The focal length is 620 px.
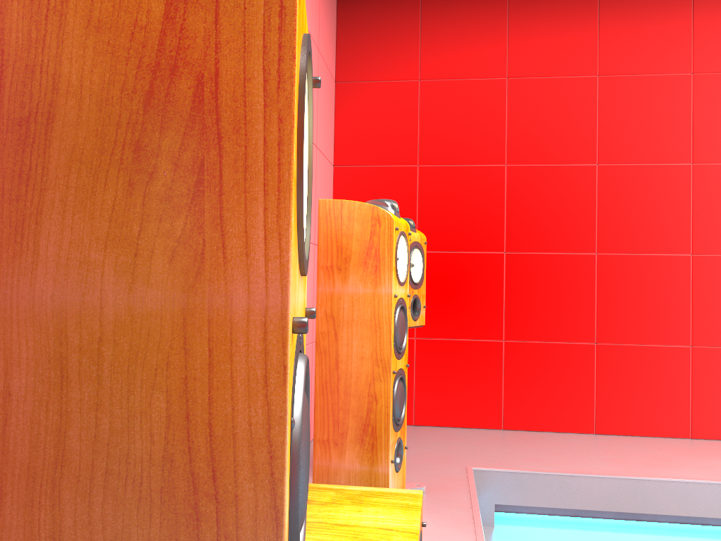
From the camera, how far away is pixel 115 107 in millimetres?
328

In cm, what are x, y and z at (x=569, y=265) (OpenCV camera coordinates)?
(117, -3, 350)

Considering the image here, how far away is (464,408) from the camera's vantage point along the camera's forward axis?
3.55m

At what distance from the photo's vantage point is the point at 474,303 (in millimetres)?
3557

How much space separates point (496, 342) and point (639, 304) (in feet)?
2.64

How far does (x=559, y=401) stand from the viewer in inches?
137

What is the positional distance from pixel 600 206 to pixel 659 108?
2.05ft

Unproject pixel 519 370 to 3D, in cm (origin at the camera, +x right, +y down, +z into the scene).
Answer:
(89, 56, 351)

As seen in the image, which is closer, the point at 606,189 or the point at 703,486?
the point at 703,486

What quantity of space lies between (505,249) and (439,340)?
25.2 inches

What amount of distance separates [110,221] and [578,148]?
3520 mm

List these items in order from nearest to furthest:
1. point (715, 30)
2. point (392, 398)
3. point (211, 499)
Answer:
point (211, 499), point (392, 398), point (715, 30)

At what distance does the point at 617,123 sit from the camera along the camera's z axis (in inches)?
137

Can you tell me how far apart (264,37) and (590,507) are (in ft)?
9.22

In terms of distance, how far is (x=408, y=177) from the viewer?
3.63m

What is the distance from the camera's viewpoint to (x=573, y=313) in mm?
3484

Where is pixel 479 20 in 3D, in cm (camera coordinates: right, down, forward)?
(69, -144, 360)

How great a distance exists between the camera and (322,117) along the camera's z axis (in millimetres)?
3340

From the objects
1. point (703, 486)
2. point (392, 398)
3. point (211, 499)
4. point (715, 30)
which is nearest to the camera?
point (211, 499)

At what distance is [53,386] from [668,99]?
149 inches

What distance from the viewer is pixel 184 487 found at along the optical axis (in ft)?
1.06

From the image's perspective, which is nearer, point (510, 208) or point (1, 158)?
point (1, 158)
